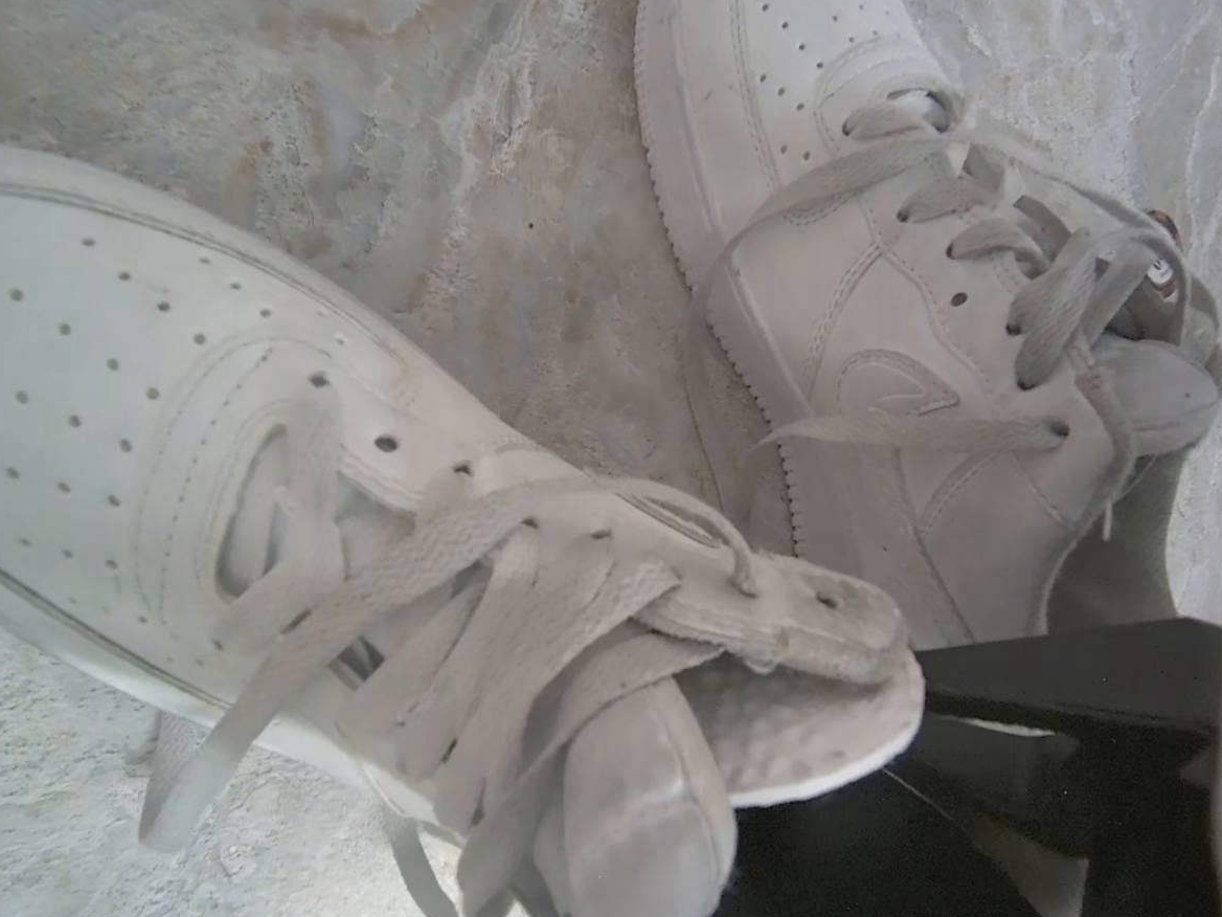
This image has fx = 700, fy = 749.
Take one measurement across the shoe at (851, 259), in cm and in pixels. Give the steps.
True size ≈ 18.8 cm
Edge pixels: (636, 38), (1107, 521)
Size in the image = √((1107 − 636)² + (521 − 38)²) = 675 px
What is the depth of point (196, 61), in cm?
17.8
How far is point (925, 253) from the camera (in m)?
0.184
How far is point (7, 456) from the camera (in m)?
0.144
